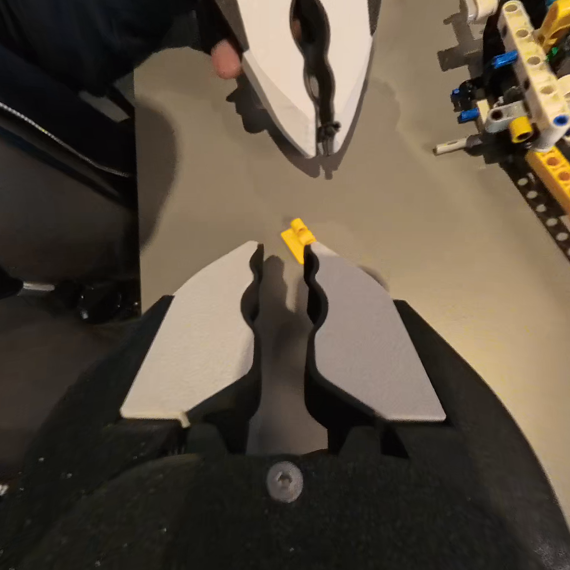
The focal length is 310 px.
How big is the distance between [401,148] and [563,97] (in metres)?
0.072

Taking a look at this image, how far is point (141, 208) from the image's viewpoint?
8.99 inches

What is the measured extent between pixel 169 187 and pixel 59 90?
0.106 metres

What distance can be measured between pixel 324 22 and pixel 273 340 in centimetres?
16.1

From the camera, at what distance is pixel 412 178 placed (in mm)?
172

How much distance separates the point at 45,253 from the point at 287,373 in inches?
6.40

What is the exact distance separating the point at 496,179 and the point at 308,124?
0.334 feet

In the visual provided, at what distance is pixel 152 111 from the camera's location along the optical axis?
248 millimetres

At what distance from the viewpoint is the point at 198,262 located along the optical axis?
204 millimetres

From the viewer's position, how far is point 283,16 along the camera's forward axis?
0.131m

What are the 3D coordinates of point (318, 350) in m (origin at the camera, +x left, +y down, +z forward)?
(-0.008, 0.016, 0.079)

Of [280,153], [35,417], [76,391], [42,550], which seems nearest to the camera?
[42,550]

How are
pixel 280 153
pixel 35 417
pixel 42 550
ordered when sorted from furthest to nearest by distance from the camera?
pixel 280 153 → pixel 35 417 → pixel 42 550

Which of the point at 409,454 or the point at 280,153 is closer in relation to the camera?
the point at 409,454

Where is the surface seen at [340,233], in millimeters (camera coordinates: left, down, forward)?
(-32, -31, 178)

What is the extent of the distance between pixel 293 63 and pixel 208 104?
11.8 cm

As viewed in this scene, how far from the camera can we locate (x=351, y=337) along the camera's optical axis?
83mm

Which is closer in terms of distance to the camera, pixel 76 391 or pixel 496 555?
pixel 496 555

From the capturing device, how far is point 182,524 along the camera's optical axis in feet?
0.155

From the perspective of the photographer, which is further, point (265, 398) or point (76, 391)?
point (265, 398)

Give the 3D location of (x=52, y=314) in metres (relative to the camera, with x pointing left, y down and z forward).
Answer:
(0.138, 0.017, 0.185)

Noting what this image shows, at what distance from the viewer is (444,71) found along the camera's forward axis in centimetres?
17.8

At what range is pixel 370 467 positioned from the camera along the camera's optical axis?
0.177 ft
